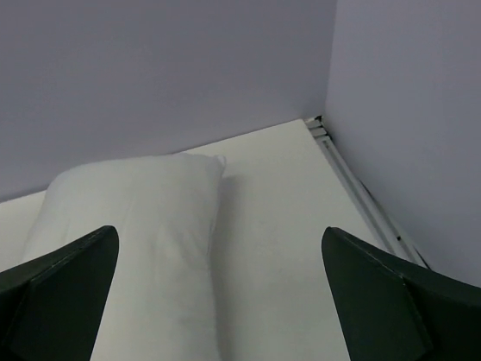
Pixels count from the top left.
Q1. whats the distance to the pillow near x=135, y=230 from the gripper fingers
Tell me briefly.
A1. The gap between the jaw tips and the pillow near x=135, y=230 is about 0.325 m.

